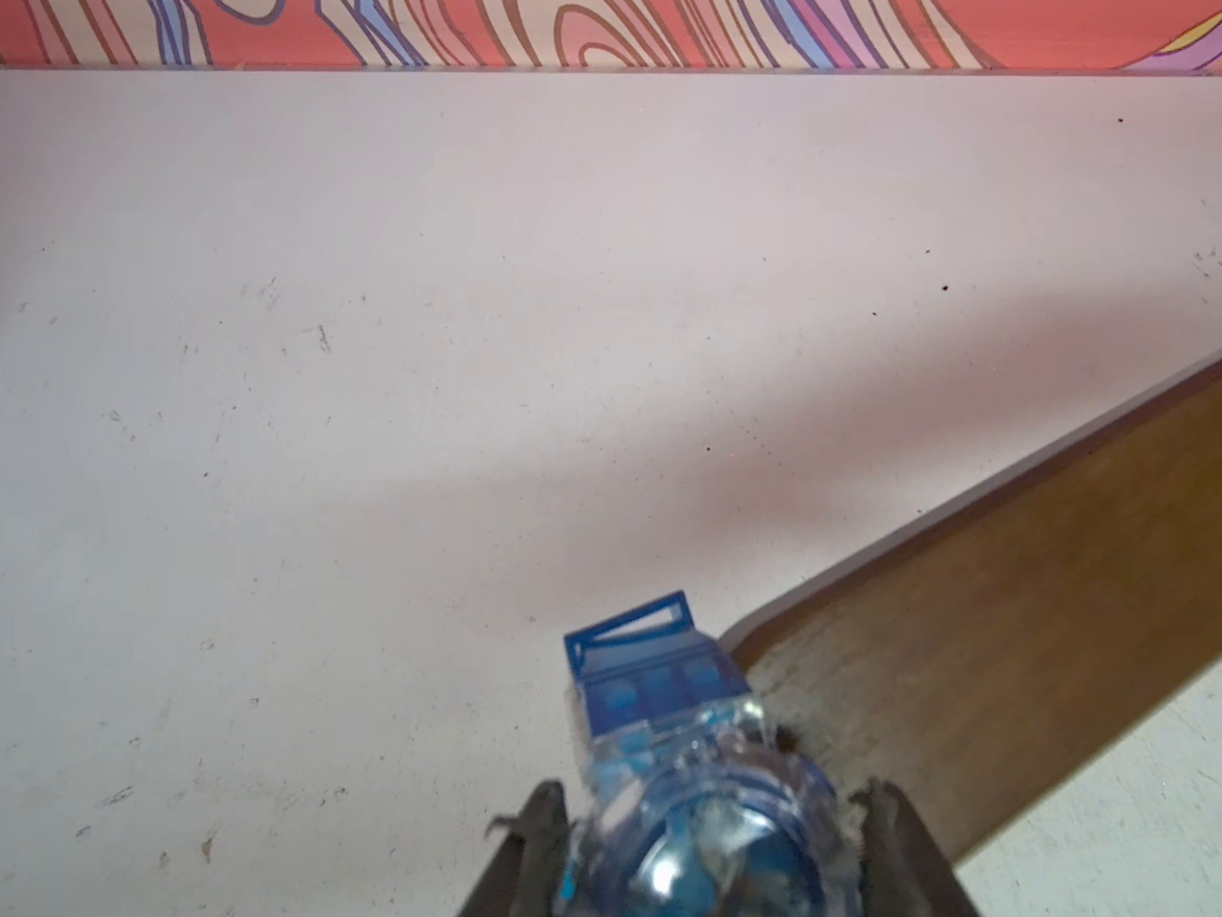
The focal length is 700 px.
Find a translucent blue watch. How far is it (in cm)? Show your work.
Pixel: (712, 883)
Edges: (574, 827), (841, 827)
Span in pixels = 841 - 574 = 267 px
Physical span ≈ 3.3 cm
Depth = focal length × physical span / span in pixels = 700 × 3.3 / 267 = 8.7 cm
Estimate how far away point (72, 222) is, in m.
0.36
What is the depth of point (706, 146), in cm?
43.9
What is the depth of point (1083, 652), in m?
0.13
